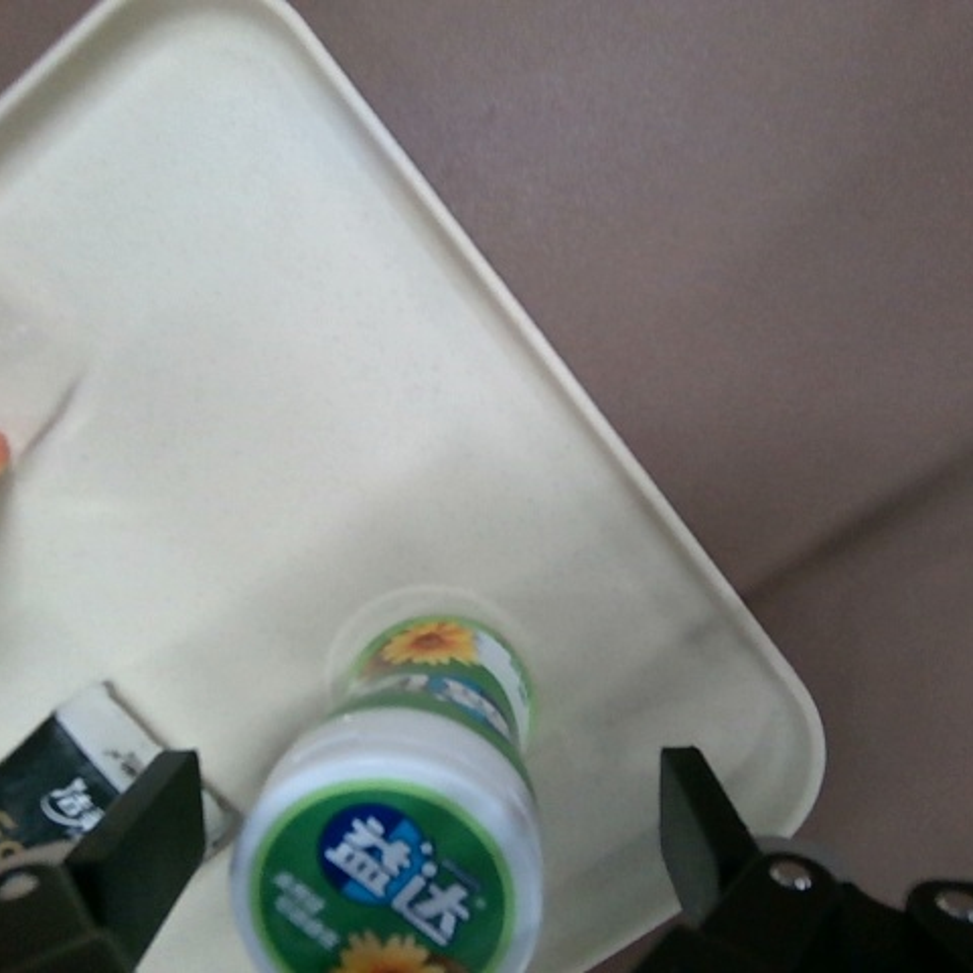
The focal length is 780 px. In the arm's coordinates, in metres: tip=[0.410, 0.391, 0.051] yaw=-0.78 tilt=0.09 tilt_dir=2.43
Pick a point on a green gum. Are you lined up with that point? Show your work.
Green gum: at (408, 811)
Where the gripper would land: (438, 755)
Offset right in the image: about -0.001 m
Offset up in the image: about 0.004 m
Image right, in the arm's axes = (cos(yaw), sin(yaw)) = (cos(-0.78), sin(-0.78)) = (0.711, -0.703)
Image up, in the arm's axes = (-sin(yaw), cos(yaw)) = (0.703, 0.711)
Move = offset right * image right + offset up * image up = -0.001 * (0.711, -0.703) + 0.004 * (0.703, 0.711) = (0.002, 0.004) m
Goal = tip + move = (0.410, 0.391) + (0.002, 0.004) = (0.412, 0.395) m
Distance to move = sqrt(0.002^2 + 0.004^2) = 0.004 m
Lined up (within 0.02 m)? 0.004 < 0.02, so yes
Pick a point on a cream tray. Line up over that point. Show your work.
Cream tray: at (337, 365)
Where the gripper would land: (438, 755)
Offset right in the image: about -0.032 m
Offset up in the image: about 0.078 m
Image right, in the arm's axes = (cos(yaw), sin(yaw)) = (cos(-0.78), sin(-0.78)) = (0.711, -0.703)
Image up, in the arm's axes = (-sin(yaw), cos(yaw)) = (0.703, 0.711)
Move = offset right * image right + offset up * image up = -0.032 * (0.711, -0.703) + 0.078 * (0.703, 0.711) = (0.032, 0.078) m
Goal = tip + move = (0.410, 0.391) + (0.032, 0.078) = (0.442, 0.469) m
Distance to move = sqrt(0.032^2 + 0.078^2) = 0.084 m
Lined up before moving (within 0.02 m)? 0.084 >= 0.02, so no
